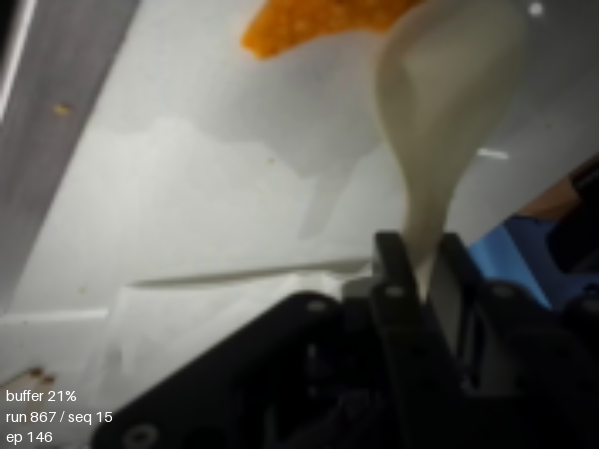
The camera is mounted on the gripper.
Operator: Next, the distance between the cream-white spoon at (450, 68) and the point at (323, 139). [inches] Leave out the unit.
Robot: 1.6
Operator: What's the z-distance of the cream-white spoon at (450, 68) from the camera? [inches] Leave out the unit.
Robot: 5.4
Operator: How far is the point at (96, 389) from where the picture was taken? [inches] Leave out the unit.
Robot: 10.3
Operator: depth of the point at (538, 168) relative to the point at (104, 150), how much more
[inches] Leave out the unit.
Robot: 3.4
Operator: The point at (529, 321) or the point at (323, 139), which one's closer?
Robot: point at (529, 321)
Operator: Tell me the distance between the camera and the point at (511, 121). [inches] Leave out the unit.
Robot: 7.1
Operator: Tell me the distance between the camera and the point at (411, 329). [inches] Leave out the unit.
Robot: 4.1
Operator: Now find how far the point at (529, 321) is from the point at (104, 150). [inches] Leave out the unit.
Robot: 4.1
